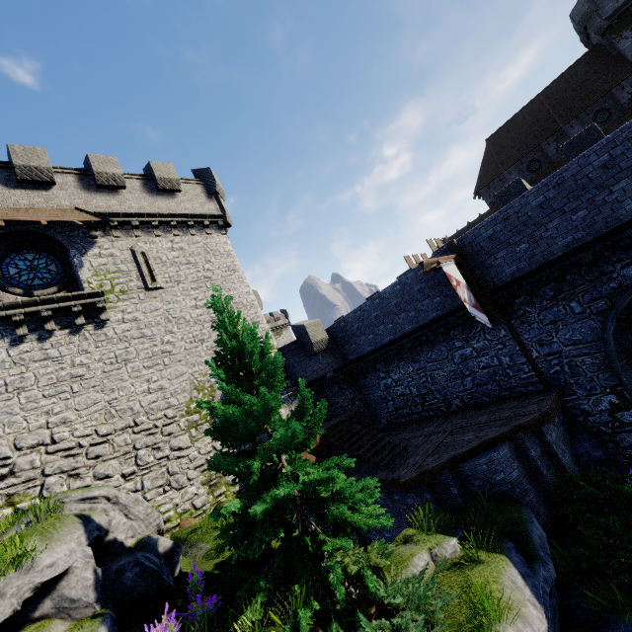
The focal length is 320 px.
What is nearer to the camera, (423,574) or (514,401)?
(423,574)

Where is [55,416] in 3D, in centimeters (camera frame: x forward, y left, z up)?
(1184, 975, -376)

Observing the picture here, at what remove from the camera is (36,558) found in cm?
552

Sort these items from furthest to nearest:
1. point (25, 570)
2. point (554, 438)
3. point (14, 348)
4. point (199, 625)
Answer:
1. point (14, 348)
2. point (554, 438)
3. point (199, 625)
4. point (25, 570)

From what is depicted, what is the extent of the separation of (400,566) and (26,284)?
687 inches

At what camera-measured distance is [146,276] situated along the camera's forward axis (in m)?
16.0

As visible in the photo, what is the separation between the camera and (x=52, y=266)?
14.7 metres

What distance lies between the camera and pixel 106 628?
606cm

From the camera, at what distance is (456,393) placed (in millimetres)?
15414

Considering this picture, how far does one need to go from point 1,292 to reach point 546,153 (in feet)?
146

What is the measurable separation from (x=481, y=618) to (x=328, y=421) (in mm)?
12288

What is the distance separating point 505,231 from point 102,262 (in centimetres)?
1785

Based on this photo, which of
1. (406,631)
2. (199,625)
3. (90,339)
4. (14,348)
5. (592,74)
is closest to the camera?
(406,631)

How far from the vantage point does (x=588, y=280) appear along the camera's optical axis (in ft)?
36.5

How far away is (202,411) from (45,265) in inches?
388

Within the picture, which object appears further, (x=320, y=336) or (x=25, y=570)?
(x=320, y=336)

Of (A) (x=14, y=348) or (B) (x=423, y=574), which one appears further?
(A) (x=14, y=348)

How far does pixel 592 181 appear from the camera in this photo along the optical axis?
1018cm

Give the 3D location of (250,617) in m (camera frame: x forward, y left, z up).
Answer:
(5.89, 1.22, -5.62)

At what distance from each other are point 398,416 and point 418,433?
3.39 m

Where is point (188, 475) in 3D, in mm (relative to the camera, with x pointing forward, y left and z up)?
(12930, 5232, -6525)

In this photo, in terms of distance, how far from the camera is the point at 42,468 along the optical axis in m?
10.6

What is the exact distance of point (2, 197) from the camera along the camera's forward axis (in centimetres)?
1363
